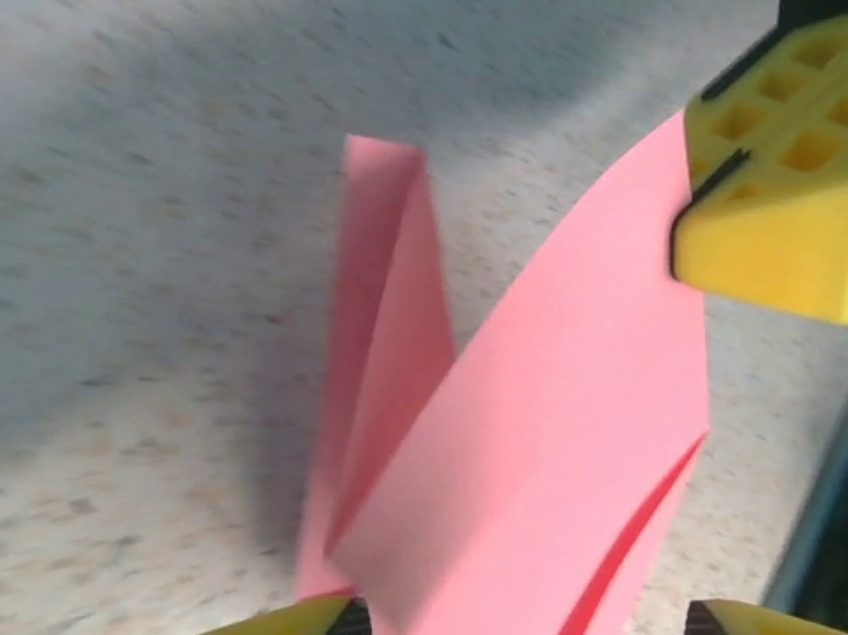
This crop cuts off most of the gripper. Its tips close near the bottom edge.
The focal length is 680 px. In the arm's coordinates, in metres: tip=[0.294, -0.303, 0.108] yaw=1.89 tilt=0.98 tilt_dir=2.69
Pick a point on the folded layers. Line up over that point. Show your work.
Folded layers: at (536, 471)
Spot straight below the gripper: (234, 572)
Gap right in the image ≈ 0.027 m
Gap up in the image ≈ 0.023 m
Image right, in the arm's axes = (cos(yaw), sin(yaw)) = (cos(1.89), sin(1.89)) = (-0.314, 0.949)
Image up, in the arm's axes = (-sin(yaw), cos(yaw)) = (-0.949, -0.314)
Move = gap right × image right + gap up × image up = 0.027 × (-0.314, 0.949) + 0.023 × (-0.949, -0.314) = (-0.030, 0.018) m
Goal = tip + move = (0.294, -0.303) + (-0.030, 0.018) = (0.264, -0.285) m
Length of the move = √((-0.030)² + 0.018²) = 0.035 m
Already lined up (within 0.02 m)? 0.035 ≥ 0.02, so no
